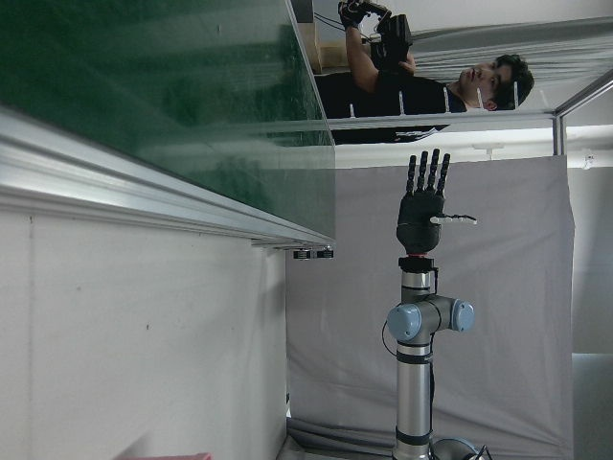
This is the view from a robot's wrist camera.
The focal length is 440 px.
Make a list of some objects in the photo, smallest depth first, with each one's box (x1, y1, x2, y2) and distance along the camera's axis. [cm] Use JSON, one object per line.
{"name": "green chalkboard", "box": [0, 0, 334, 237], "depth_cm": 27.9}
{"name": "gray curtain", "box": [286, 157, 574, 460], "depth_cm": 144.3}
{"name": "gray curtain", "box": [412, 17, 613, 87], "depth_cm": 235.2}

